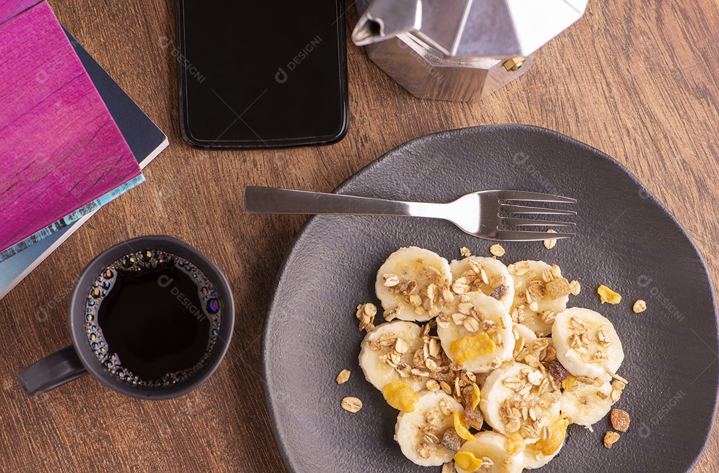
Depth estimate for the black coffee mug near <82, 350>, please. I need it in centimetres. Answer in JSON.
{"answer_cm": 35.9}

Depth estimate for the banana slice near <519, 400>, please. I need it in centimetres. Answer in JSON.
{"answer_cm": 38.8}

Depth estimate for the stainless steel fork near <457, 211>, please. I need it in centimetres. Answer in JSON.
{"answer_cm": 40.6}

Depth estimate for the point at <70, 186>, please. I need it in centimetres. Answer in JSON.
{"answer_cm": 38.1}

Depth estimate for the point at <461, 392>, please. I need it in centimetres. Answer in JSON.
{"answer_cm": 39.3}

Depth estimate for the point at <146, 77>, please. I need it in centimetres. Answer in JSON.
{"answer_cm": 41.4}

